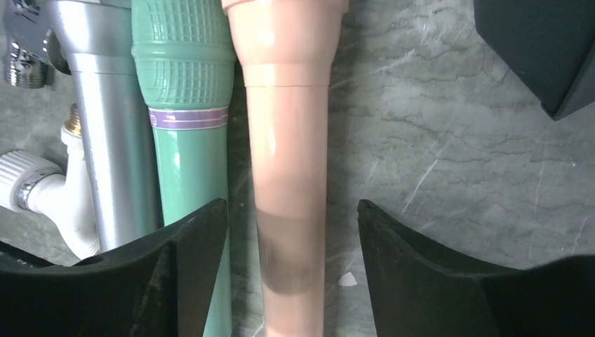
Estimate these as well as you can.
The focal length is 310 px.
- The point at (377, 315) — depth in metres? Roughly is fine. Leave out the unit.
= 0.11
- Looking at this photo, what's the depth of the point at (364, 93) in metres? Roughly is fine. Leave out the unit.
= 0.14
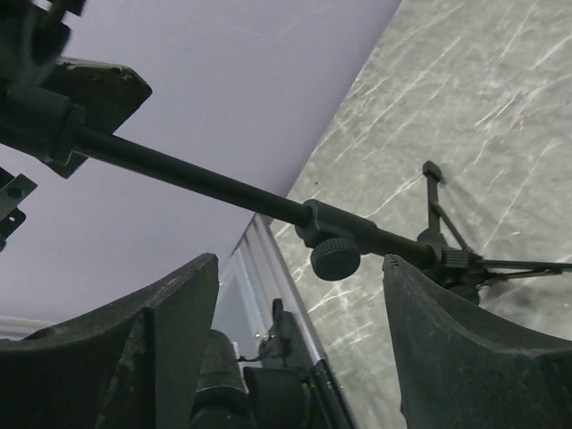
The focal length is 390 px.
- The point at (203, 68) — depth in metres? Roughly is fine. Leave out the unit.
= 0.48
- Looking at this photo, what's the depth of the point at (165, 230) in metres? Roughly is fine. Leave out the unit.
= 0.58
